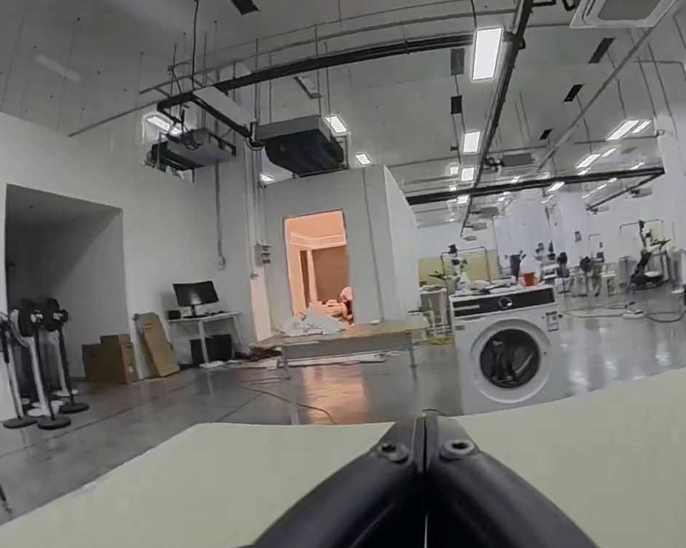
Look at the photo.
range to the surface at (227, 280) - 7143mm
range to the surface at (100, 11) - 4913mm
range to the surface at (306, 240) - 8030mm
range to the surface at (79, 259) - 5542mm
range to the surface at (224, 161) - 7210mm
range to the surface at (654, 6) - 2650mm
